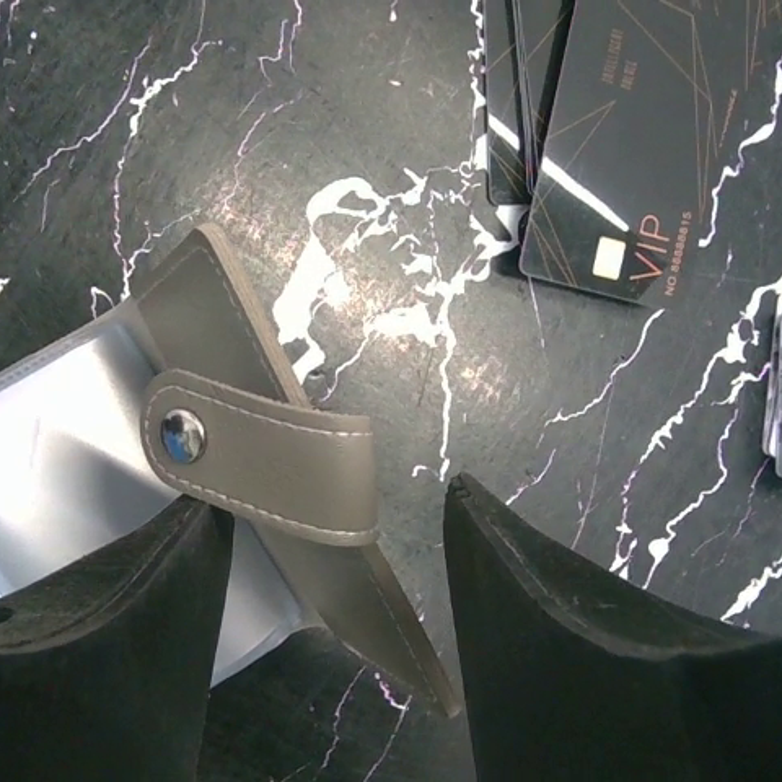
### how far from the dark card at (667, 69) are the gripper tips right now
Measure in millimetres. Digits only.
157

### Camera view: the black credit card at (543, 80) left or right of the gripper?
right

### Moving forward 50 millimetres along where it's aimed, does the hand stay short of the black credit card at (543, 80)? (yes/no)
yes

